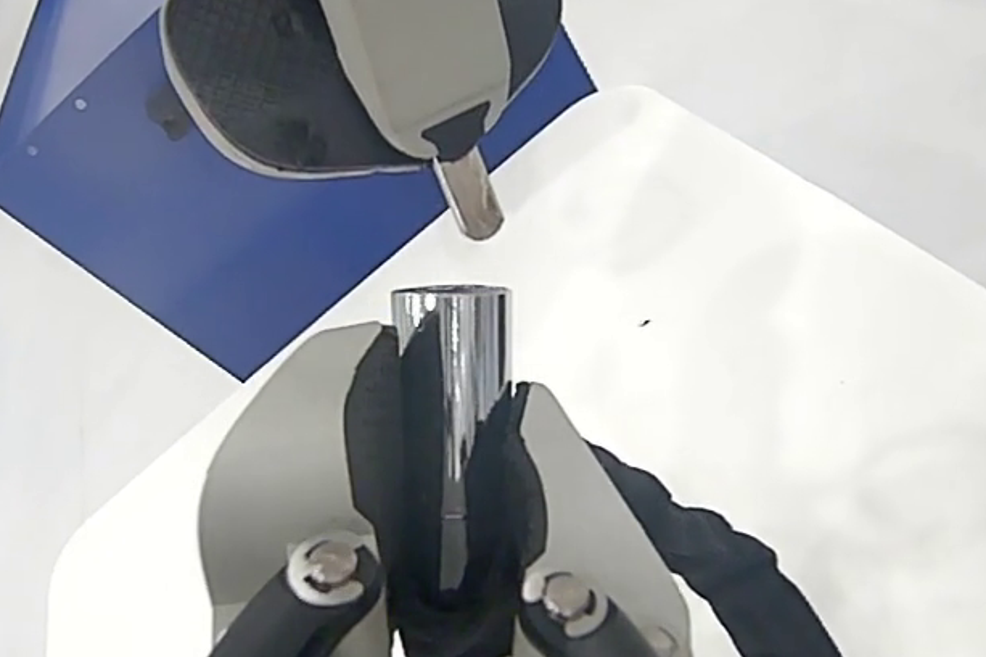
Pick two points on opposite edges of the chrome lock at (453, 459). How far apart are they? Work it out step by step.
Real span ≈ 4.7 cm
Opposite edges: (449, 283), (456, 584)
Span in the image = √((456 − 449)² + (584 − 283)²) = 301 px
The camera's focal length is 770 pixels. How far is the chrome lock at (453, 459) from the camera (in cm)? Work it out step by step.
Distance = focal length × real span ÷ span in the image = 770 × 4.7 ÷ 301 = 12.0 cm
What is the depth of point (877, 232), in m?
0.369
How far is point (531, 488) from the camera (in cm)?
10.4
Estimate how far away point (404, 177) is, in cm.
60.7
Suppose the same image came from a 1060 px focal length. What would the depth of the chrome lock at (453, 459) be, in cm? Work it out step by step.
Distance = focal length × real span ÷ span in the image = 1060 × 4.7 ÷ 301 = 16.6 cm
